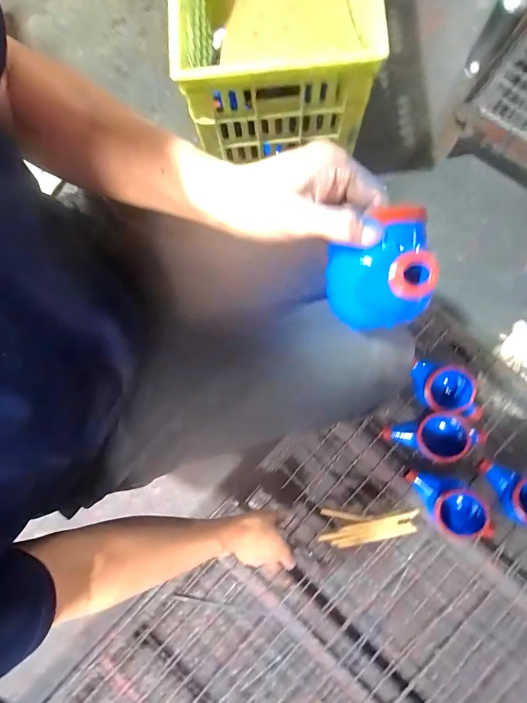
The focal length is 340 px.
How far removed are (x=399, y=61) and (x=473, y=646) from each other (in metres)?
1.302

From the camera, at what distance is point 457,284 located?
0.776m

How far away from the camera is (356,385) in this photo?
0.346m

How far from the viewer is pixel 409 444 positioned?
0.584 meters

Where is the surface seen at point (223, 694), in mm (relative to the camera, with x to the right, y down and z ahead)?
(-72, 613, 570)

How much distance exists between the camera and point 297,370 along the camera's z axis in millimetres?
366

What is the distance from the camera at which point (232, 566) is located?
61.6 cm

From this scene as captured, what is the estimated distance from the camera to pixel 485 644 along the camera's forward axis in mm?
584

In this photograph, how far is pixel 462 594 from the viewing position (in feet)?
1.862

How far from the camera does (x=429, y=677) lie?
22.39 inches

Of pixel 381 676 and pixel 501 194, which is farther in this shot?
pixel 501 194

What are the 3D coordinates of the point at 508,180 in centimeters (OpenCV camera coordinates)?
(56.7, -38.9, 82.1)

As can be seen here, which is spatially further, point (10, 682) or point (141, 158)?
point (10, 682)

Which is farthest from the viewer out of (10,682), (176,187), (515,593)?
(10,682)

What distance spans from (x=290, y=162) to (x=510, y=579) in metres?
0.741

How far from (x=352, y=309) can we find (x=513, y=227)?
0.741m

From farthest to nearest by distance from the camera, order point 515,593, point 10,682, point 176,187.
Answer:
point 10,682 → point 515,593 → point 176,187

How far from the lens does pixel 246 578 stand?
2.013 feet

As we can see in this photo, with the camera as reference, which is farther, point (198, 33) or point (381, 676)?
point (198, 33)

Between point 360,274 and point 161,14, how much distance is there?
114.8 cm

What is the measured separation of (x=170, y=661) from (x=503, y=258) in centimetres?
106.6

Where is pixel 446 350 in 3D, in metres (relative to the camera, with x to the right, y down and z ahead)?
(0.351, 0.003, 0.655)

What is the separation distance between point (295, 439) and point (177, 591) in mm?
347
